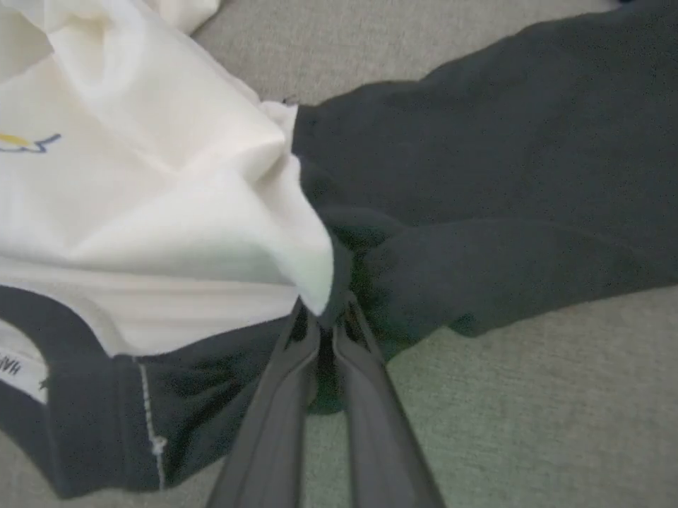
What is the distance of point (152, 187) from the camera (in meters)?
0.108

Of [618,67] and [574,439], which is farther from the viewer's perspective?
[618,67]

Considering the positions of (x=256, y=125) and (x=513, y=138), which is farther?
(x=513, y=138)

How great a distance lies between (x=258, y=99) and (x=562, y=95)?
0.412 feet

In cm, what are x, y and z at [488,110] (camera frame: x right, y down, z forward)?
(6.0, -5.8, 14.3)

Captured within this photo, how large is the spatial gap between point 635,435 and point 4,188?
0.211 metres

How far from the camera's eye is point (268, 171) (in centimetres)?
10.9

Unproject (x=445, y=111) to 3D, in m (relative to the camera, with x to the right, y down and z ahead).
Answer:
(0.042, -0.058, 0.141)

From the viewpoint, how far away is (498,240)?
0.117 m

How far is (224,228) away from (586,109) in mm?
152

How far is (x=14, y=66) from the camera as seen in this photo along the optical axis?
0.353 ft

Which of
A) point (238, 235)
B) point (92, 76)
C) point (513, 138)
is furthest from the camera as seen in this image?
point (513, 138)

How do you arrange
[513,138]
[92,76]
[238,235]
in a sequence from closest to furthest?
1. [238,235]
2. [92,76]
3. [513,138]

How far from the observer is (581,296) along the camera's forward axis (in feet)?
0.408

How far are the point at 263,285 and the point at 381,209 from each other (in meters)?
0.052

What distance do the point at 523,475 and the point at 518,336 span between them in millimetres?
44

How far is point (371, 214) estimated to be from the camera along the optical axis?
0.376ft

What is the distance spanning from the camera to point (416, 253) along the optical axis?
111mm

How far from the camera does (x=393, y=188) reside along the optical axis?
0.133 meters

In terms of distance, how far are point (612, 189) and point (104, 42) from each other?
0.629 ft

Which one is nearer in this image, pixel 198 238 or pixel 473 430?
pixel 198 238

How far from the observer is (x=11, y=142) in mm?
98

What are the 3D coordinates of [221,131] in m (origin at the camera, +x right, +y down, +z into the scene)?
(-0.037, -0.039, 0.108)
